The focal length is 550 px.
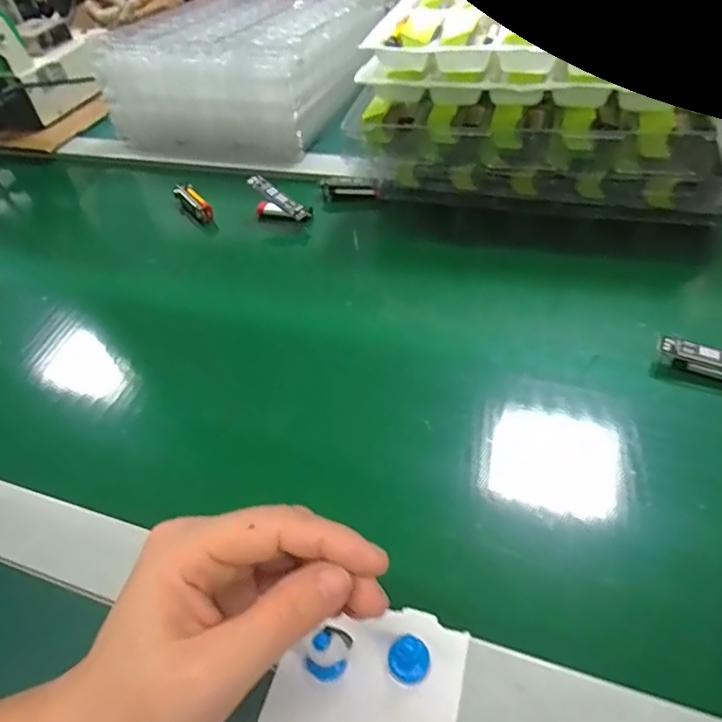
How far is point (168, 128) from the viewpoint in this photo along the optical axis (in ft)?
2.099

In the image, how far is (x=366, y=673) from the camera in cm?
24.9

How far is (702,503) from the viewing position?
591 millimetres

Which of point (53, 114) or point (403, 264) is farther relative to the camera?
point (53, 114)

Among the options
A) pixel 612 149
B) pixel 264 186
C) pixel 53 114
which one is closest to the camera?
pixel 612 149

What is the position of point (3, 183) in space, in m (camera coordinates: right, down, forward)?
(-0.518, -0.256, 0.777)

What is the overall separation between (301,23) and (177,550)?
2.181 ft

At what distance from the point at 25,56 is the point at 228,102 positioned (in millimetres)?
290

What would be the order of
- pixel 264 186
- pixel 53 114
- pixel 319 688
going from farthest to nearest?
pixel 53 114 → pixel 264 186 → pixel 319 688

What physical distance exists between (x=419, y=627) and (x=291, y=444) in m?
0.503

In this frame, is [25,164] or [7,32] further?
[25,164]

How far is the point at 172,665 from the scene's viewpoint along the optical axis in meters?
0.170

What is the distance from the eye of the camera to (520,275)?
608 millimetres

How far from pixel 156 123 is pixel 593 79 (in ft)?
1.549

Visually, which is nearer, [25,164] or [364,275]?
[364,275]

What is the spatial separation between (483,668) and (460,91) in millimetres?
423

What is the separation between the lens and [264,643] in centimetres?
17.7

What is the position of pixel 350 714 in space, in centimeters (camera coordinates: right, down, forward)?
(-0.4, 15.2, 23.8)

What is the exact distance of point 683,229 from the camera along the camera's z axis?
0.495 m

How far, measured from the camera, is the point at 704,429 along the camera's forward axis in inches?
23.18

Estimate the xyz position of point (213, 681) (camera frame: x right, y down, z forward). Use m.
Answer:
(-0.045, 0.098, 0.169)

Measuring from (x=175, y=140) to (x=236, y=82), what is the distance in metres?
0.108

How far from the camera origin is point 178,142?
0.658 m
